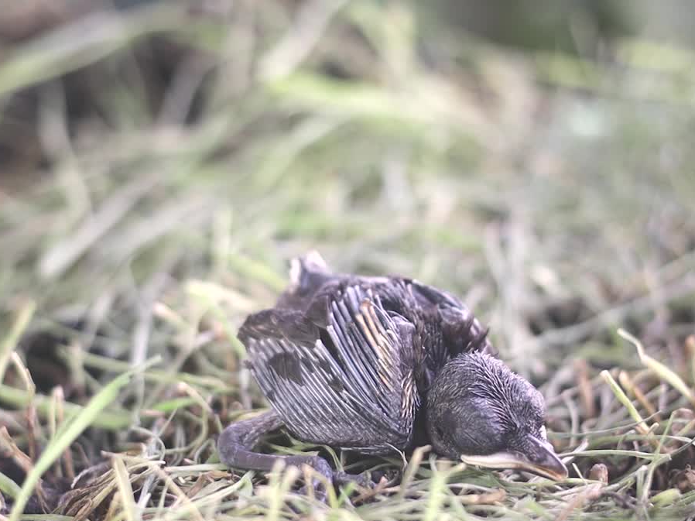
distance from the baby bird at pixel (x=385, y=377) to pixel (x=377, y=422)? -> 7 mm
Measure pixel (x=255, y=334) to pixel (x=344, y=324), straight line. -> 16 mm
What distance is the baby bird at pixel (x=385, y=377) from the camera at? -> 179 mm
